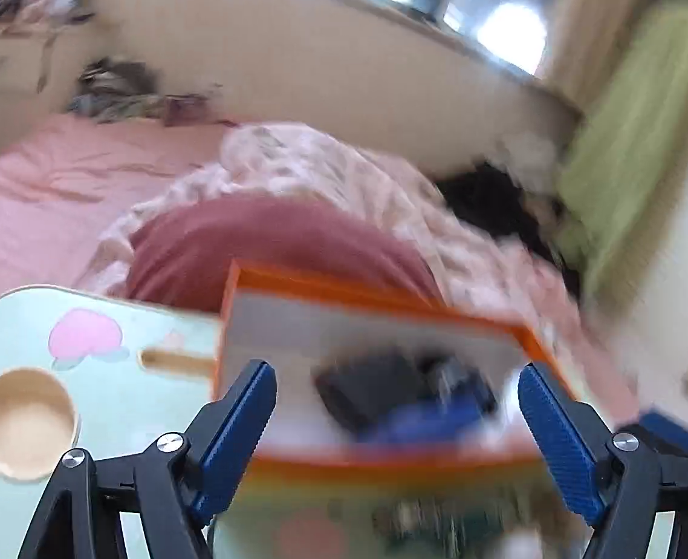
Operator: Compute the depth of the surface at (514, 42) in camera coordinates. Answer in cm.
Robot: about 116.8 centimeters
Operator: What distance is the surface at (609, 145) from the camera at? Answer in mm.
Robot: about 900 millimeters
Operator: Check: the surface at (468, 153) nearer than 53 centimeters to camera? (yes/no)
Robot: no
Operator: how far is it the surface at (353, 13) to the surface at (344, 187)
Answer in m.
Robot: about 0.809 meters
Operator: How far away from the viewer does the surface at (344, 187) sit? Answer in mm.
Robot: about 669 millimeters
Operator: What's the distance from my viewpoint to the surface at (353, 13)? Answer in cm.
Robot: about 102.9 centimeters
